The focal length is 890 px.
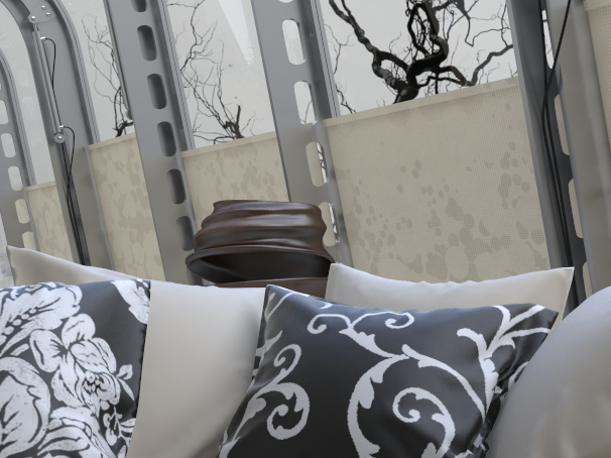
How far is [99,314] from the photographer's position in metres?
1.53

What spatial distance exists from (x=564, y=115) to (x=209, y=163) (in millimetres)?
2779

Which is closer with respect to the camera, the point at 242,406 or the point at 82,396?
the point at 82,396

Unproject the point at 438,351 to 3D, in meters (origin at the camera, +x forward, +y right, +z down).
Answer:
(1.51, 0.23, 0.21)

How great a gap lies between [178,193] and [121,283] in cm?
412

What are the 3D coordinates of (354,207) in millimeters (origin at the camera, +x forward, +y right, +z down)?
(4246, 234, -103)

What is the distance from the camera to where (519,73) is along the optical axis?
9.62 feet

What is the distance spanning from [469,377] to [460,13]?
234 cm

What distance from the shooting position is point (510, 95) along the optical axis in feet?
10.8

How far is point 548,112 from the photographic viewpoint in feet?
9.71

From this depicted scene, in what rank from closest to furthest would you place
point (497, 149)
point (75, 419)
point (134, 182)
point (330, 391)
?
point (75, 419), point (330, 391), point (497, 149), point (134, 182)

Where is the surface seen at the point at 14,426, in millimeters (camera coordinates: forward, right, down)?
(1295, -405, 275)

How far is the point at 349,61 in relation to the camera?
13.6 ft

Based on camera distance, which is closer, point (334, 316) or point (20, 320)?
point (20, 320)

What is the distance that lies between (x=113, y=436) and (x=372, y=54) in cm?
285

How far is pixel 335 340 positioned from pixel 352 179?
8.86 feet

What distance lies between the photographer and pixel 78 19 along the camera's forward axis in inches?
259

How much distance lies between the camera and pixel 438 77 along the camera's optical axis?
3.69 meters

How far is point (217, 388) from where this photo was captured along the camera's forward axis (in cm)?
165

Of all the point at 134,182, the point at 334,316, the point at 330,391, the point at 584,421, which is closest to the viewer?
the point at 584,421

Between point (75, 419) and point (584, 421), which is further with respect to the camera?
point (75, 419)

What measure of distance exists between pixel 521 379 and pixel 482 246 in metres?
2.19

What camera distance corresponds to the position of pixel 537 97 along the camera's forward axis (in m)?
2.96
